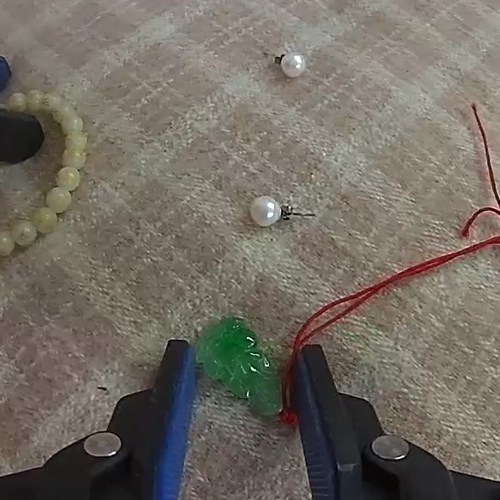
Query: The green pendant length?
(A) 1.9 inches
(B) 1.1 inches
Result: (B) 1.1 inches
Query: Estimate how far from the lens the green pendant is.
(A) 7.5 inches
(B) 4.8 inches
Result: (B) 4.8 inches
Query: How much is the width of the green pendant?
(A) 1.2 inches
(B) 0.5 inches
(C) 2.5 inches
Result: (B) 0.5 inches
